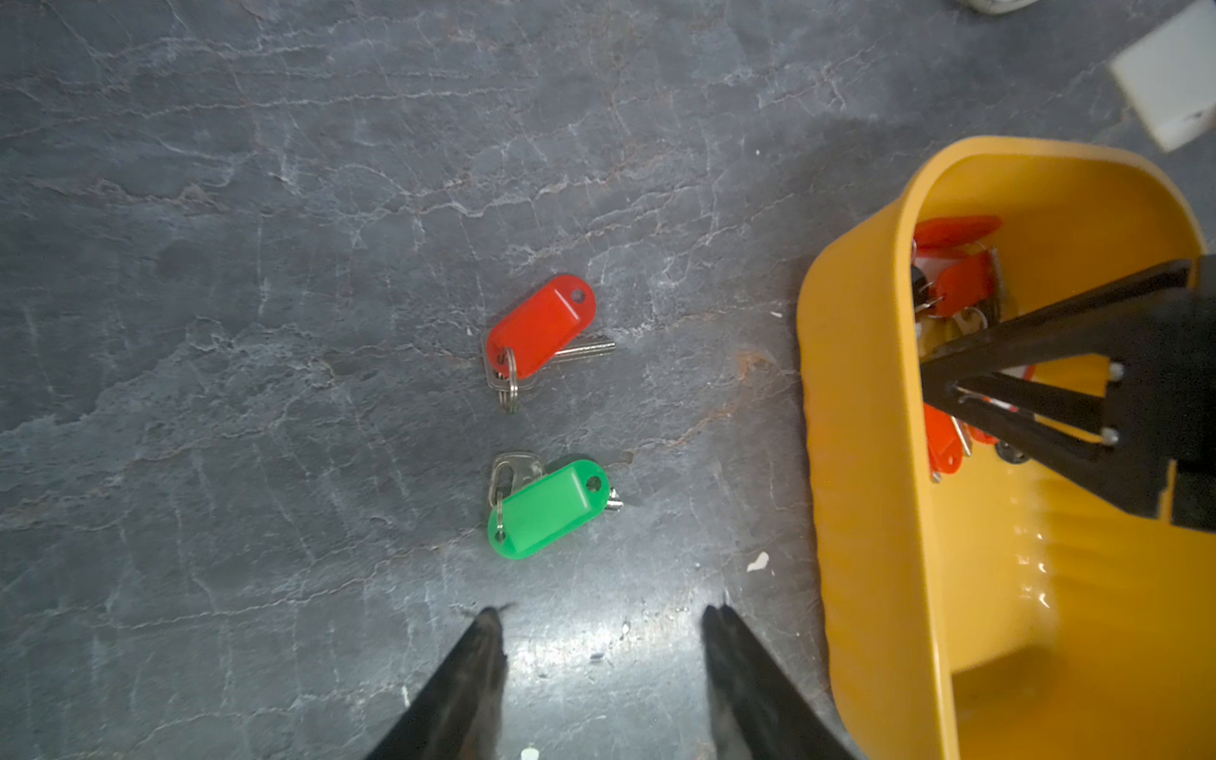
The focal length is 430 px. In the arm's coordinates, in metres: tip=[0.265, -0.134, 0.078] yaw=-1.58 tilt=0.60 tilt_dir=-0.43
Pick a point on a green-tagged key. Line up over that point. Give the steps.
Green-tagged key: pixel (548, 506)
Going straight down, the gripper lands at: (555, 540)
Gap right in the image: about -0.003 m
Gap up in the image: about 0.011 m
Image right, in the arm's axes = (cos(yaw), sin(yaw)) = (cos(-1.58), sin(-1.58)) = (-0.009, -1.000)
Image up, in the arm's axes = (-sin(yaw), cos(yaw)) = (1.000, -0.009)
Move = gap right * image right + gap up * image up = -0.003 * (-0.009, -1.000) + 0.011 * (1.000, -0.009) = (0.011, 0.003) m
New position = tip + move = (0.265, -0.134) + (0.011, 0.003) = (0.276, -0.131) m
Length of the move = sqrt(0.011^2 + 0.003^2) = 0.011 m
Lined up before moving (within 0.02 m)? 0.011 < 0.02, so yes
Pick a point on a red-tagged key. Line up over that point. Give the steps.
Red-tagged key: pixel (543, 325)
Going straight down, the gripper lands at: (555, 540)
Gap right in the image: about -0.006 m
Gap up in the image: about 0.077 m
Image right, in the arm's axes = (cos(yaw), sin(yaw)) = (cos(-1.58), sin(-1.58)) = (-0.009, -1.000)
Image up, in the arm's axes = (-sin(yaw), cos(yaw)) = (1.000, -0.009)
Move = gap right * image right + gap up * image up = -0.006 * (-0.009, -1.000) + 0.077 * (1.000, -0.009) = (0.077, 0.005) m
New position = tip + move = (0.265, -0.134) + (0.077, 0.005) = (0.342, -0.129) m
Length of the move = sqrt(0.077^2 + 0.005^2) = 0.077 m
Lined up before moving (within 0.02 m)? 0.077 >= 0.02, so no
